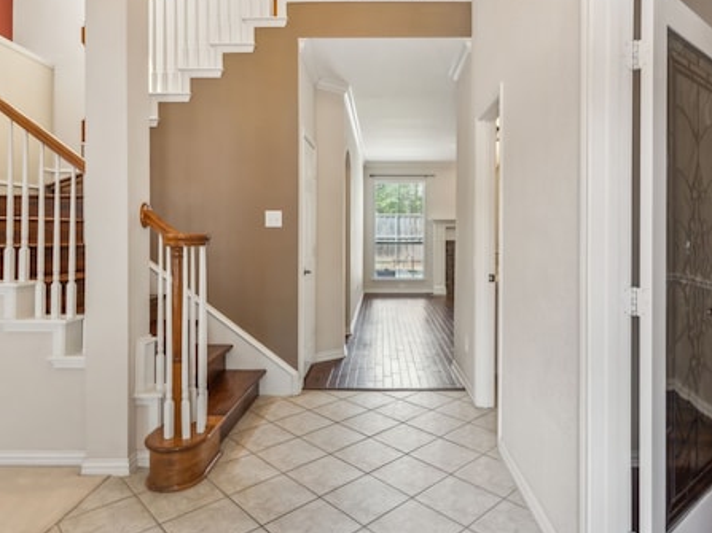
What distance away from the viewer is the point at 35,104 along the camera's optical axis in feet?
13.8

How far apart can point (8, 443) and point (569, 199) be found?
295 cm

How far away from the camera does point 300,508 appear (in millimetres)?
2011

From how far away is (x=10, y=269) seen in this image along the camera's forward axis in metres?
2.38

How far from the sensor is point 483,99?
2.67 m

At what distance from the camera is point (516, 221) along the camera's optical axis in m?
2.08

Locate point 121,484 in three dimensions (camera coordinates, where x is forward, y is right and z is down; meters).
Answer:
(2.24, -1.13, 1.05)

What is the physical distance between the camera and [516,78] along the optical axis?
1.99 m

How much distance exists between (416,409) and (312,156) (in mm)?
2395

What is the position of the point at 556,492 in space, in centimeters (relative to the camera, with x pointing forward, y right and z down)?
(166, 77, 86)

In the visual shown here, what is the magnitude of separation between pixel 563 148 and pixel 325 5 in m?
2.57

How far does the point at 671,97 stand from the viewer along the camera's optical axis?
1359 mm

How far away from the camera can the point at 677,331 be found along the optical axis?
1489mm

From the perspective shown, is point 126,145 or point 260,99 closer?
point 126,145

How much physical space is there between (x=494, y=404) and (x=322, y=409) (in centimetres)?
122

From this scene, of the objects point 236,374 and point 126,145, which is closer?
point 126,145

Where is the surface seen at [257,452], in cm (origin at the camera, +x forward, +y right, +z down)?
(252, -54, 103)

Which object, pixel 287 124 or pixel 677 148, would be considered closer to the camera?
pixel 677 148

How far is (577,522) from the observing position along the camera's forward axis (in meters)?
1.48

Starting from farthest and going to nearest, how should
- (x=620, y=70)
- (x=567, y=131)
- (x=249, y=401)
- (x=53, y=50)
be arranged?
1. (x=53, y=50)
2. (x=249, y=401)
3. (x=567, y=131)
4. (x=620, y=70)

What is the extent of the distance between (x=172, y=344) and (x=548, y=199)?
192 centimetres

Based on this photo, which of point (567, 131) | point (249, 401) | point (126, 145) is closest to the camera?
point (567, 131)

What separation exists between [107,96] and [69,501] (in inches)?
75.5
